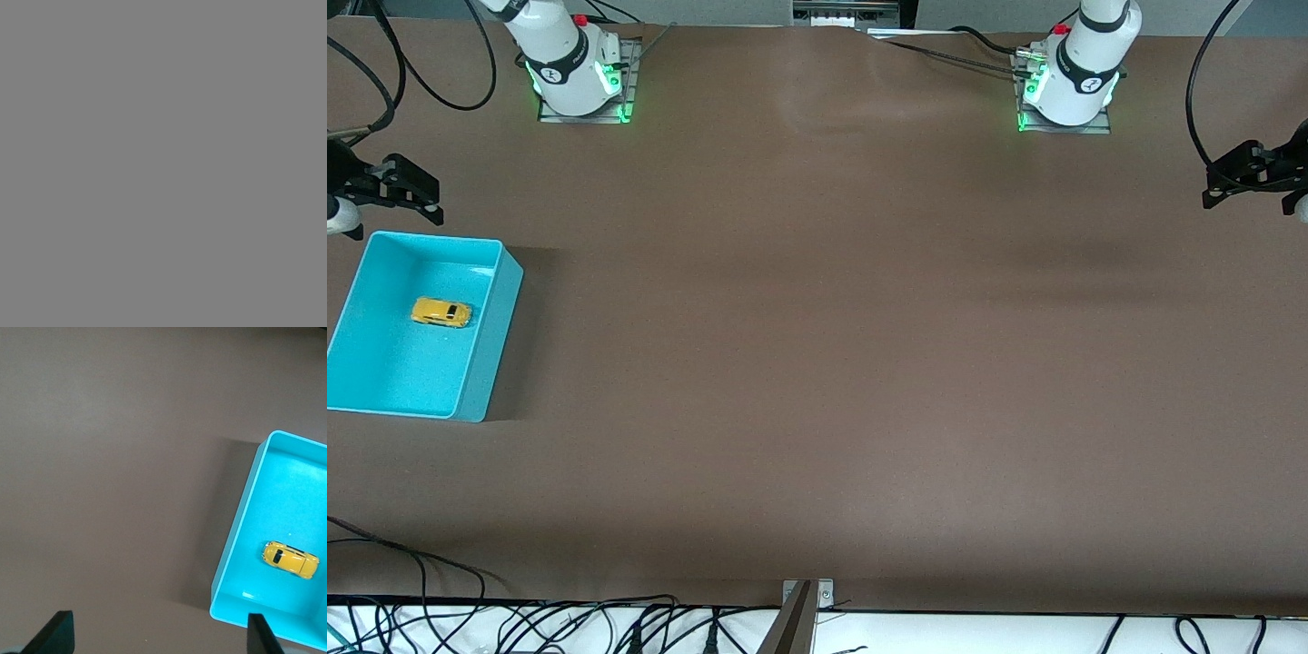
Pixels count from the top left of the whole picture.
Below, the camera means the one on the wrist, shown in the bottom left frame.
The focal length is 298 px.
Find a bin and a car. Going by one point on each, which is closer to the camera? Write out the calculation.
Bin: at (236, 528), depth ≈ 47.7 cm
Car: at (291, 560), depth ≈ 53.5 cm
Compare the depths: 47.7 < 53.5
Closer to the camera: bin
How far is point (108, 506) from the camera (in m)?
0.57
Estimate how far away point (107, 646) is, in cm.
61.2
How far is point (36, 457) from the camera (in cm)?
56.1
